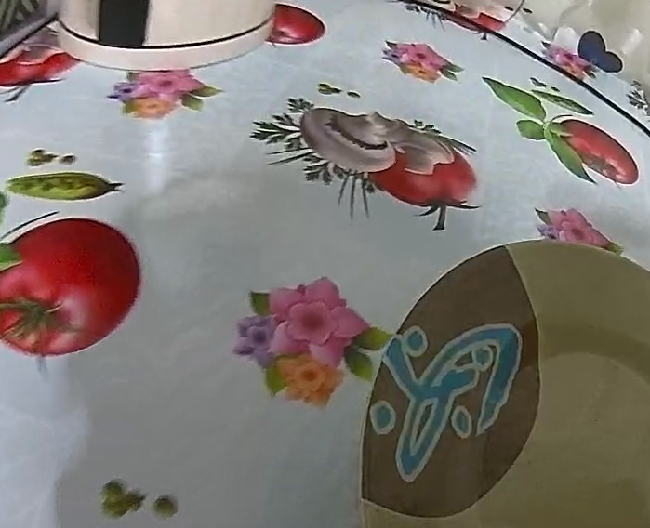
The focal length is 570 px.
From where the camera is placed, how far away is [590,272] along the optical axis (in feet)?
0.528

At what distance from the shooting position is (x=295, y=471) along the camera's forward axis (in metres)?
0.185

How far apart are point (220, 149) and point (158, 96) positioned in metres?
0.058

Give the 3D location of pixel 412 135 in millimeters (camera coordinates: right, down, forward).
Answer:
(47, -74, 320)

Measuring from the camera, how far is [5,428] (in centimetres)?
17.3

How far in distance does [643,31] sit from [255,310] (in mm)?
415

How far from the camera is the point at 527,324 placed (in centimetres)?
15.0

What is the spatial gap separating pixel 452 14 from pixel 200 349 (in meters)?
0.378

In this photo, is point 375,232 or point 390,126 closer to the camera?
point 375,232

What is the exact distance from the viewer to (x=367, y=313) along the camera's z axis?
232mm

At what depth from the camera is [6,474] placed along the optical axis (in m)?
0.163

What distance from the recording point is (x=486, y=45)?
1.430ft

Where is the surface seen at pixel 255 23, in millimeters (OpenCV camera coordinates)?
(-47, -150, 332)

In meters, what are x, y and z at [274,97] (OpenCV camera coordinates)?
(-0.030, -0.095, 0.316)

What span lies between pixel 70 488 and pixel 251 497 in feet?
0.204

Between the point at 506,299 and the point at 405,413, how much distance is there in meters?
0.047

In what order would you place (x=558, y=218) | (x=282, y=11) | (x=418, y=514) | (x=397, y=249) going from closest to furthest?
(x=418, y=514), (x=397, y=249), (x=558, y=218), (x=282, y=11)

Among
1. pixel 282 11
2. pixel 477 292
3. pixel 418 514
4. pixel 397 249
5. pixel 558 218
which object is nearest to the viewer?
pixel 418 514

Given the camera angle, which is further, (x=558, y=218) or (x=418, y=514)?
(x=558, y=218)

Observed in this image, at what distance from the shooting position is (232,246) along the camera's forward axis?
0.240m

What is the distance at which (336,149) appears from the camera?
0.295 metres

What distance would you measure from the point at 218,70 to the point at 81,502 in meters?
0.248

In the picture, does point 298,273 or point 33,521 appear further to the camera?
point 298,273
